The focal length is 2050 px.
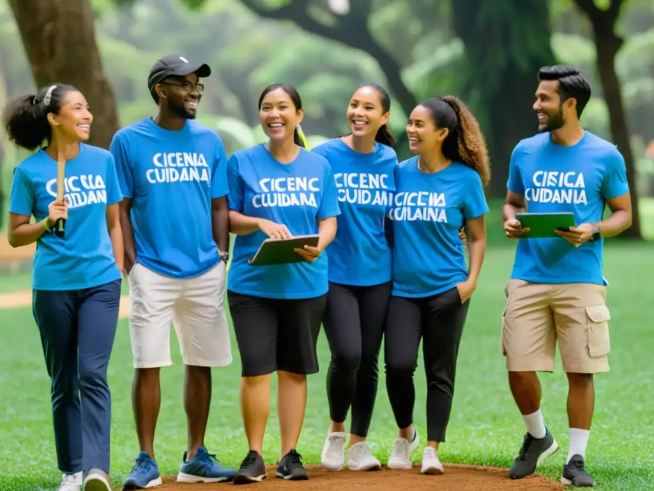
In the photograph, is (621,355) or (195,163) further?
(621,355)

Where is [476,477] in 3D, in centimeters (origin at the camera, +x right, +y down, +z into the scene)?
(82, 127, 1127)

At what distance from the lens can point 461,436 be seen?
1466 cm

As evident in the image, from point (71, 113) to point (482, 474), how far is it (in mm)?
3158

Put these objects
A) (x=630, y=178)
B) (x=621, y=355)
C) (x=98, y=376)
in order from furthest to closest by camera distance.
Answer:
(x=630, y=178), (x=621, y=355), (x=98, y=376)

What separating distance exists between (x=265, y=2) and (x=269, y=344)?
201 feet

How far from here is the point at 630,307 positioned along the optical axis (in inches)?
1065

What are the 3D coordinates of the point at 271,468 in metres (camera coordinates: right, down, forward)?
(-0.32, 1.30, 11.89)

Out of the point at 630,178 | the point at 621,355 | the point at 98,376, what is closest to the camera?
the point at 98,376

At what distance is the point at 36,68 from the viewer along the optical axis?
28.5m

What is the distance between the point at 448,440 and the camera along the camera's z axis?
1438 cm

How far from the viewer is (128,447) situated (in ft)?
46.8

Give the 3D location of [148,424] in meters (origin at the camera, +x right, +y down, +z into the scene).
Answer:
(-0.96, 0.97, 11.03)

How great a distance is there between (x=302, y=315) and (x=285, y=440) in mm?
709

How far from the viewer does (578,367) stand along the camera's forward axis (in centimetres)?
1116

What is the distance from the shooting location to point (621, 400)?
16712mm

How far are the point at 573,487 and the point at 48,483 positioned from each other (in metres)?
3.08

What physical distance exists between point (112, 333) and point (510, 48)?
138ft

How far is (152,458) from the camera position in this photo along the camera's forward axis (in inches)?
430

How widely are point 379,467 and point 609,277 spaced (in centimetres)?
2243

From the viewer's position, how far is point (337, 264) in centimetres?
1149

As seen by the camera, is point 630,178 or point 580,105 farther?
point 630,178
